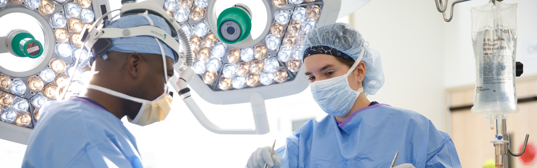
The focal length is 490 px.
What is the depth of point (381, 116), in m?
1.346
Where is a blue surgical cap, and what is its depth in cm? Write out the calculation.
Pixel: (350, 48)
Endpoints: (317, 28), (383, 77)
Size in the image = √((383 - 317)² + (77 - 28)²) = 82 px
Real size ≈ 23.8 cm
Distance = focal length · real size / size in the image = 490 · 23.8 / 82 = 142.2 cm
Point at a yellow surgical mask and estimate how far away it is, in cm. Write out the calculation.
Pixel: (146, 108)
Endpoints: (87, 88), (169, 112)
Size in the image = √((169 - 87)² + (112 - 88)²) = 85 px
Real size ≈ 19.0 cm
Distance = focal length · real size / size in the image = 490 · 19.0 / 85 = 109.5 cm
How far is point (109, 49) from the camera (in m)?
1.056
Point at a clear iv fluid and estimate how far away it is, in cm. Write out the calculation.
Pixel: (495, 71)
Endpoints: (495, 29), (495, 113)
Size in the image = 113 - 29 = 84 px
Real size ≈ 21.3 cm
Distance = focal length · real size / size in the image = 490 · 21.3 / 84 = 124.2 cm
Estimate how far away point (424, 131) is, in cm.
127.5
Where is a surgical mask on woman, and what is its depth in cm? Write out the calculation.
Pixel: (336, 92)
Endpoints: (320, 108), (363, 51)
Size in the image = √((363 - 320)² + (108 - 51)²) = 71 px
Real size ≈ 19.9 cm
Distance = focal length · real size / size in the image = 490 · 19.9 / 71 = 137.3 cm
